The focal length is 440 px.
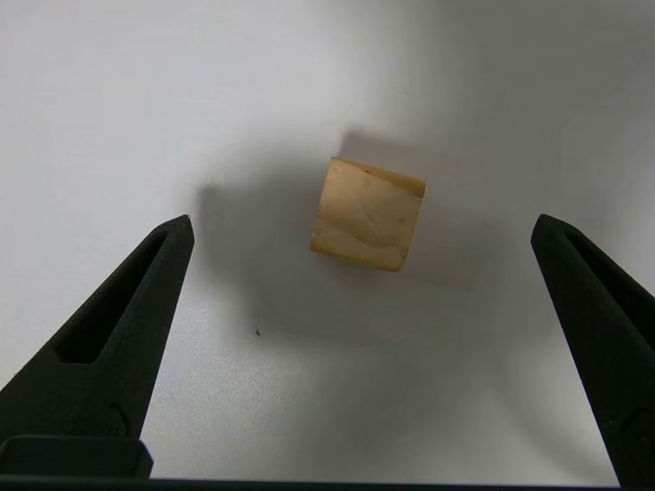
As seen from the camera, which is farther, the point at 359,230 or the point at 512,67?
the point at 512,67

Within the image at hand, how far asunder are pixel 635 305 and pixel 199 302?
0.118 m

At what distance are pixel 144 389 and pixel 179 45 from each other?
0.106 m

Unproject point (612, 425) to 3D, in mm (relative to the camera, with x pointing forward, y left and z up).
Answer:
(81, -53, -33)

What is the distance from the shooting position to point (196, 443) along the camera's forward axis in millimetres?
149

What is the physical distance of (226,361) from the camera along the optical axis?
14.6cm

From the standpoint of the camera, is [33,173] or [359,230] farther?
[33,173]

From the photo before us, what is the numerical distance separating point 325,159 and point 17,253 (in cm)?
10.7

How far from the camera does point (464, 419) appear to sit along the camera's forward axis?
0.144 metres

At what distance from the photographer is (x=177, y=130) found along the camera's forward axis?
14.0cm

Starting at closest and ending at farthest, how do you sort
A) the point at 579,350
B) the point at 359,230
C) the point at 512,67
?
the point at 579,350 < the point at 359,230 < the point at 512,67

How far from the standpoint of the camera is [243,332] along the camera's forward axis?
0.145 m

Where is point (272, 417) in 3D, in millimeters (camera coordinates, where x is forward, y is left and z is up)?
(147, 18, -57)

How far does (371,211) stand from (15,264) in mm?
121

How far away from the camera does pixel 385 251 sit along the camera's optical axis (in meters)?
0.115

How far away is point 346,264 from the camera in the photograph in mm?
142

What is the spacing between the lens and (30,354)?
14.9cm

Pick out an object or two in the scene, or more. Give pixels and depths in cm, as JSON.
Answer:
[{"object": "cube", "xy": [368, 214], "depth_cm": 11.4}]
